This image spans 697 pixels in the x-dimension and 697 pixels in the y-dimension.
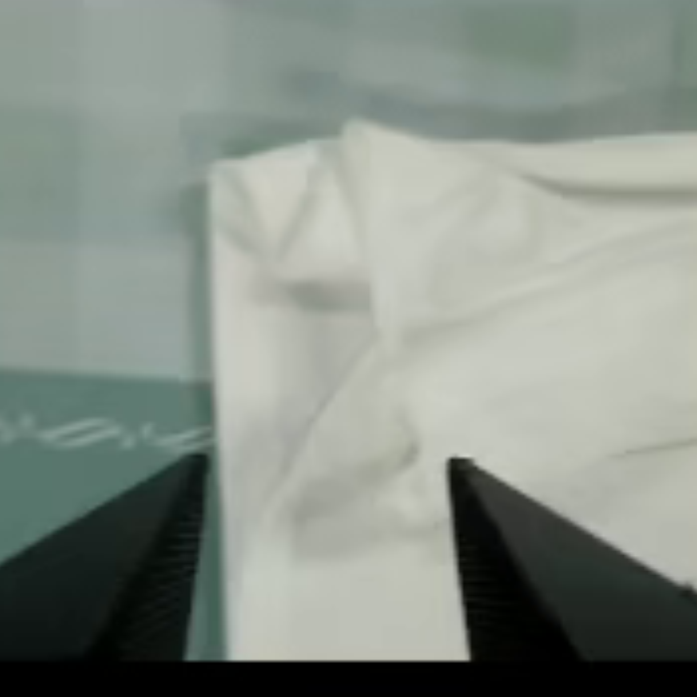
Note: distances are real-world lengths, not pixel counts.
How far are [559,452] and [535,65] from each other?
0.134 meters

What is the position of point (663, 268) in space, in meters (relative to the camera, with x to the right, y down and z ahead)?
(0.113, -0.029, 0.345)

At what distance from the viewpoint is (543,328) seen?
1.093ft

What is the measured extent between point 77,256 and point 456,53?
13.7cm

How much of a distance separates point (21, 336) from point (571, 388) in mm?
186

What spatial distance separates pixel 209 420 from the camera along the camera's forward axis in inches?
11.83

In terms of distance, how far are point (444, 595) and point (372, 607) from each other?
0.087 ft

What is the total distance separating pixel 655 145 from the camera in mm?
337

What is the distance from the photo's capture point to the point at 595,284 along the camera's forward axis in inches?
13.27

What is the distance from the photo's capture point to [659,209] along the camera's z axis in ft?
1.120

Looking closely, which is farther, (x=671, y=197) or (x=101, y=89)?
(x=671, y=197)

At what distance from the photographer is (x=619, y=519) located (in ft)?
1.164

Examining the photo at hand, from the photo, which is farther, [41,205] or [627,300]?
[627,300]

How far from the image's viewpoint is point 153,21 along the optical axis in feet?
0.913

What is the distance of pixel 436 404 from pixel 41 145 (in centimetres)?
15.0

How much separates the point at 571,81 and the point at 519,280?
7.0cm

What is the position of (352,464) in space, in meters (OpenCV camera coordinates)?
(0.001, 0.038, 0.318)

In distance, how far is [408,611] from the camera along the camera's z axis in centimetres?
33.3

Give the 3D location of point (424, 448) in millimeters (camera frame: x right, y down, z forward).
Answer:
(26, 34, 326)

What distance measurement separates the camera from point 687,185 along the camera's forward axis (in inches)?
13.53
